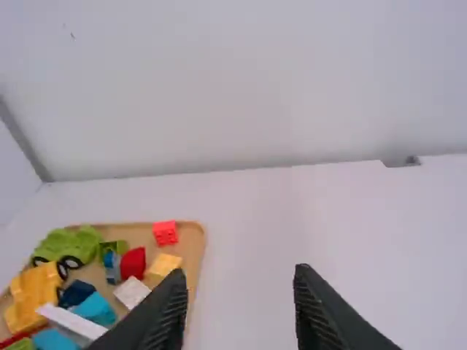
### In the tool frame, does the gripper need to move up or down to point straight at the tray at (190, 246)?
down

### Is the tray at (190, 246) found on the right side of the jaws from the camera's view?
no

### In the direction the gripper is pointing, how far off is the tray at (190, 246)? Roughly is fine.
27 cm

